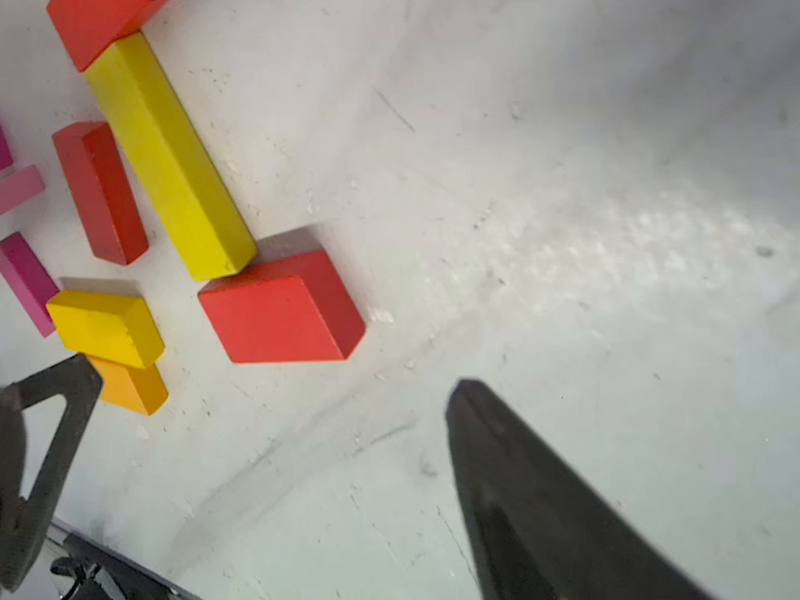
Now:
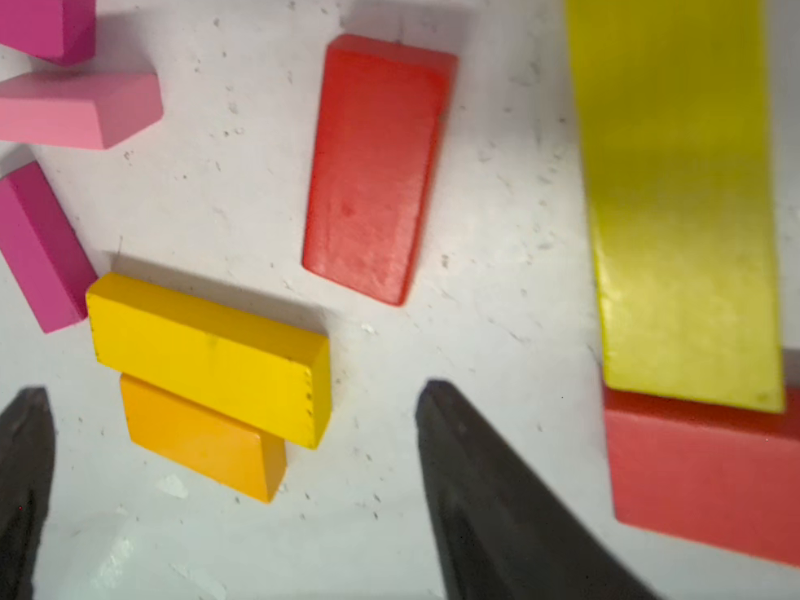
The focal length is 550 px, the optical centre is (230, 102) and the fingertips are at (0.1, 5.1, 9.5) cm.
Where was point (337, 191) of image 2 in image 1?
[86, 209]
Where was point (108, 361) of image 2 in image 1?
[69, 346]
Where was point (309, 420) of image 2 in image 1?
[135, 349]
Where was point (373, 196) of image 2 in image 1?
[94, 207]
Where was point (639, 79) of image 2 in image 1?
[126, 119]
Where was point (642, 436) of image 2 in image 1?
[214, 306]
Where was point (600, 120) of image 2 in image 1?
[128, 142]
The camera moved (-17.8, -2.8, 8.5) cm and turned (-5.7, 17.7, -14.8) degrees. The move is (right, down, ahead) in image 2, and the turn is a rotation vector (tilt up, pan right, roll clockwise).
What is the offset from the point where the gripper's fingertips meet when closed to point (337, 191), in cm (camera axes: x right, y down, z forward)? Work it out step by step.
Match in image 1: (86, 209)
Lens distortion: small
Without the rotation = (86, 209) rotated by (5.7, -17.7, 14.8) degrees = (-134, 95)
Shift in x = -134 - 337 = -471 px
Pixels from centre = -134 - 230 = -364 px
Depth = (focal length * move right - pixels from centre * move ahead) / shift = (550 * (-17.8) - (-364) * 8.5) / (-471) = (-9790 - (-3094)) / (-471) = -6696 / (-471) = 14.2 cm
Right of the camera: about 2.8 cm
Down from the camera: about 2.1 cm
From the fingertips = (right, down, depth) - fingertips = (2.8, 2.1, 14.2) - (0.1, 5.1, 9.5) = (2.7, -3.0, 4.7) cm
Between the fingers? no
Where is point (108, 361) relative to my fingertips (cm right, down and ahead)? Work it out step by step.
Match in image 1: (69, 346)
Lens distortion: small
Without the rotation = (69, 346) rotated by (5.7, -17.7, 14.8) degrees = (-191, 240)
Shift in x = -191 - 108 = -299 px
Pixels from centre = -191 - 230 = -421 px
Depth = (focal length * move right - pixels from centre * move ahead) / shift = (550 * (-17.8) - (-421) * 8.5) / (-299) = (-9790 - (-3578.5)) / (-299) = -6211.5 / (-299) = 20.8 cm
Right of the camera: about -4.6 cm
Down from the camera: about 9.1 cm
From the fingertips = (right, down, depth) - fingertips = (-4.6, 9.1, 20.8) - (0.1, 5.1, 9.5) = (-4.7, 4.0, 11.3) cm
Between the fingers? no
